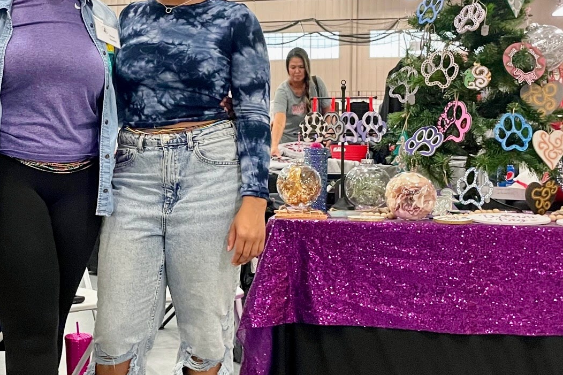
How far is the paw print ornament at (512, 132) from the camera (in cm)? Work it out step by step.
Edges: (492, 130), (532, 130)
Actual size ≈ 11.3 cm
Size in pixels = 532 - 492 = 40 px
Focal length ≈ 660 px
Distance = focal length · actual size / size in pixels = 660 · 11.3 / 40 = 186.5 cm
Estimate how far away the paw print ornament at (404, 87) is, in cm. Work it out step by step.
Edges: (404, 66), (404, 104)
Actual size ≈ 12.1 cm
Size in pixels = 104 - 66 = 38 px
Distance = focal length · actual size / size in pixels = 660 · 12.1 / 38 = 210.2 cm
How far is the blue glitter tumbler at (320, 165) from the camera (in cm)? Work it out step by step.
Edges: (316, 143), (316, 210)
Actual size ≈ 21.8 cm
Size in pixels = 210 - 143 = 67 px
Distance = focal length · actual size / size in pixels = 660 · 21.8 / 67 = 214.7 cm
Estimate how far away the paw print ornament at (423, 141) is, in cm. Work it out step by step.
Edges: (405, 141), (443, 141)
Actual size ≈ 11.3 cm
Size in pixels = 443 - 405 = 38 px
Distance = focal length · actual size / size in pixels = 660 · 11.3 / 38 = 196.3 cm
